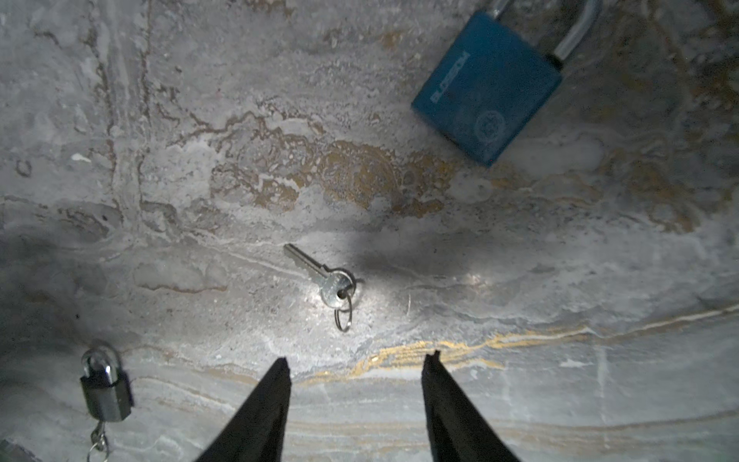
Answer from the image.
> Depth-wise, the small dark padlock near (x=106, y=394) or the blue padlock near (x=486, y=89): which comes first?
The blue padlock.
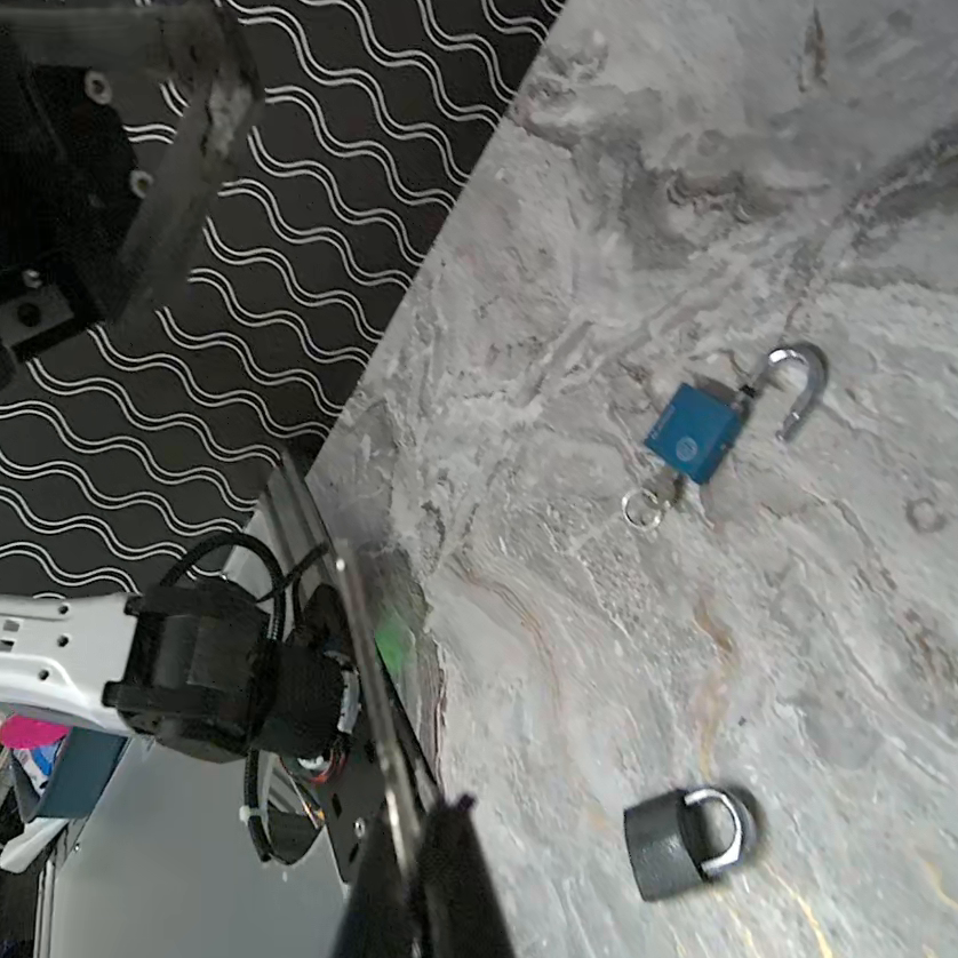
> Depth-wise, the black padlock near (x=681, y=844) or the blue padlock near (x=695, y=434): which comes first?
The black padlock.
